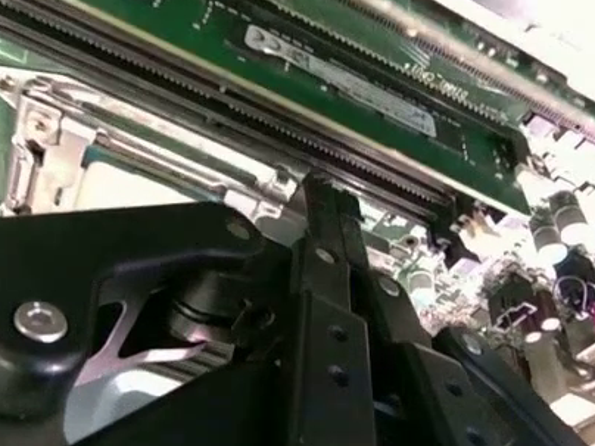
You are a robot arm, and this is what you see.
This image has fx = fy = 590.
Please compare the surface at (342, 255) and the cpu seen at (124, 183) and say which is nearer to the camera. the surface at (342, 255)
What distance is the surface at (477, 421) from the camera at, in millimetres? 85 mm
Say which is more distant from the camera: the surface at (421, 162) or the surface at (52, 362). the surface at (421, 162)
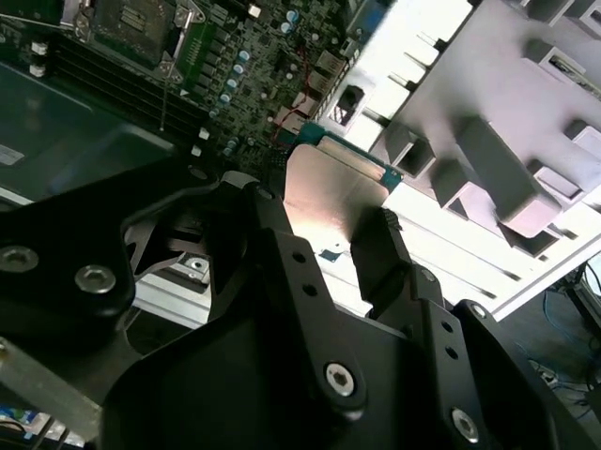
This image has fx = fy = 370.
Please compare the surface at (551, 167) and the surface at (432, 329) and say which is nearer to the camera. the surface at (432, 329)
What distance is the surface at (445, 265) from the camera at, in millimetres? 460 mm
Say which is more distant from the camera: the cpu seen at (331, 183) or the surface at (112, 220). the cpu seen at (331, 183)
